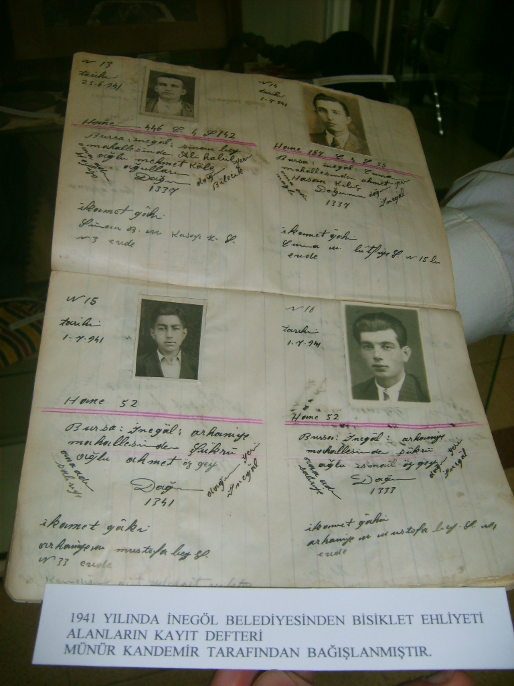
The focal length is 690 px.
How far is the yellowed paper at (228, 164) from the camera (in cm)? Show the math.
Edge pixels: (60, 162), (439, 210)
Real size ≈ 20.5 cm
Size in the image = √((439 - 60)² + (210 - 162)²) = 382 px
Depth = focal length × real size / size in the image = 690 × 20.5 / 382 = 37.0 cm
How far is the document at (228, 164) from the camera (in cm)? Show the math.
Edge pixels: (60, 159), (438, 207)
Real size ≈ 20.4 cm
Size in the image = √((438 - 60)² + (207 - 159)²) = 381 px
Depth = focal length × real size / size in the image = 690 × 20.4 / 381 = 36.9 cm
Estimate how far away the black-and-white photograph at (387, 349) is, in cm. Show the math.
Edge pixels: (388, 308), (388, 404)
Real size ≈ 4.6 cm
Size in the image = 404 - 308 = 96 px
Depth = focal length × real size / size in the image = 690 × 4.6 / 96 = 33.1 cm
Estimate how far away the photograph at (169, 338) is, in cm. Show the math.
Edge pixels: (172, 302), (166, 377)
Real size ≈ 3.4 cm
Size in the image = √((172 - 166)² + (377 - 302)²) = 75 px
Depth = focal length × real size / size in the image = 690 × 3.4 / 75 = 31.3 cm
